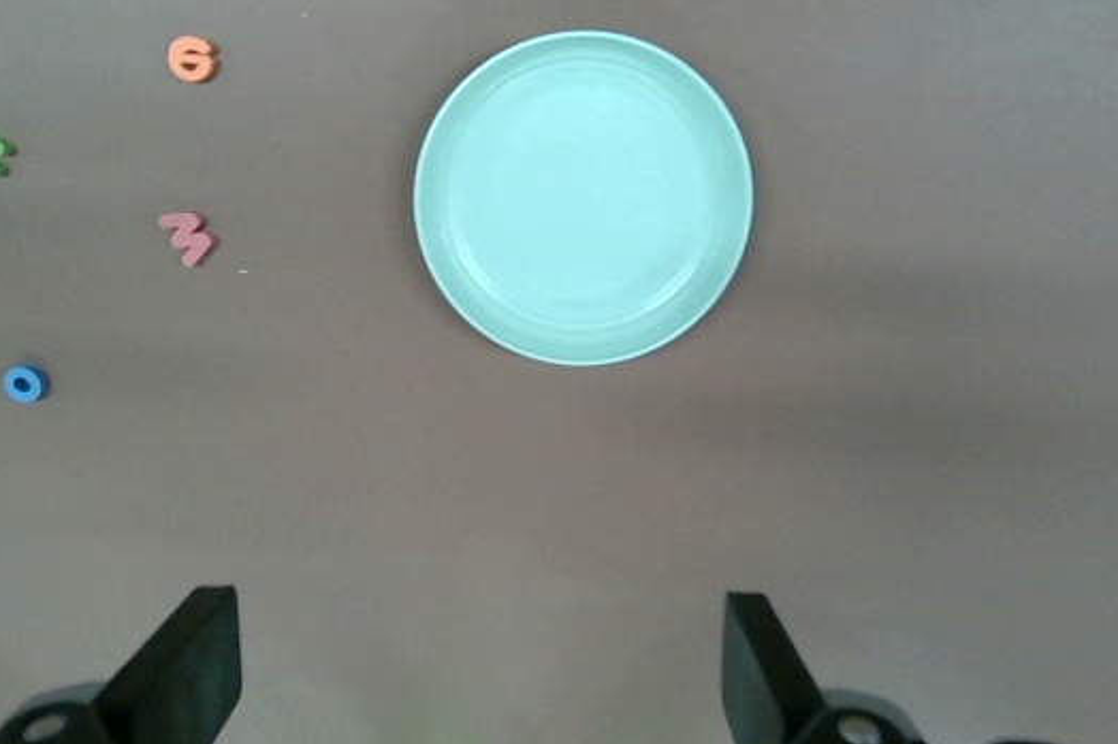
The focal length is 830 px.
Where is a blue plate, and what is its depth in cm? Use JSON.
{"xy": [583, 180], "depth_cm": 50.2}
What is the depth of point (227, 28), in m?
0.48
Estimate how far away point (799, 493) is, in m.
0.56
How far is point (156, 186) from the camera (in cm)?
51.3
